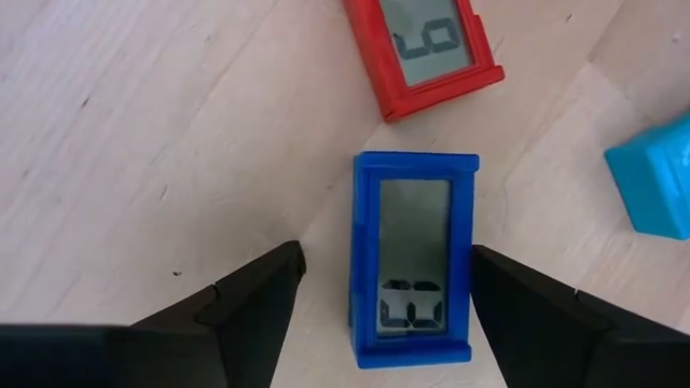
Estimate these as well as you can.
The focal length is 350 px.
Question: Could the gripper sweep through the whole left half of the photo and hit the blue block seen at column 650, row 161?
[a] no
[b] yes
Answer: a

Question: To move the blue block seen at column 650, row 161 onto the spot of the blue clock by the shortest path, which way does it go in the image, right or left?
[a] right
[b] left
Answer: b

